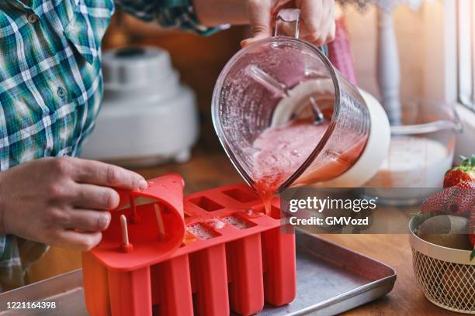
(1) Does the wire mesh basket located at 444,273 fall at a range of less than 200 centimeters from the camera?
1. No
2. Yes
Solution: 2.
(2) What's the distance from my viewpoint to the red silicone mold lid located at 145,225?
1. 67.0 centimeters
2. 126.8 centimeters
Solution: 2.
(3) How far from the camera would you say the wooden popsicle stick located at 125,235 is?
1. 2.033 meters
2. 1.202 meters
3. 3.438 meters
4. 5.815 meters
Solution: 2.
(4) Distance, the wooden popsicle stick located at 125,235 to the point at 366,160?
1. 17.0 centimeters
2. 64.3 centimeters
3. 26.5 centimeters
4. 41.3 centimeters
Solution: 4.
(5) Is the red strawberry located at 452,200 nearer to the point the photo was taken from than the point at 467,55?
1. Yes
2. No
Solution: 1.
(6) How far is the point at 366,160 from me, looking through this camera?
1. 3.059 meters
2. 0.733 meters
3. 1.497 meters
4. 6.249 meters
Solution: 3.
